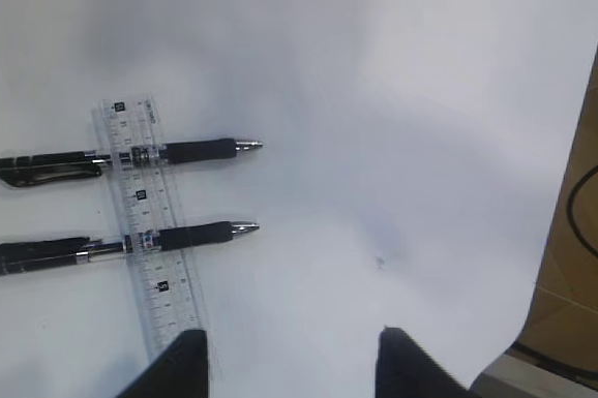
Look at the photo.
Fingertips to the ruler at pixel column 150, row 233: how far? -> 17.0 cm
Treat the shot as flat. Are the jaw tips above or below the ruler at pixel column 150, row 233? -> below
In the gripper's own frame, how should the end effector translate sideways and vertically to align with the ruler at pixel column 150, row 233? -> 7.4 cm to the left, 2.5 cm down
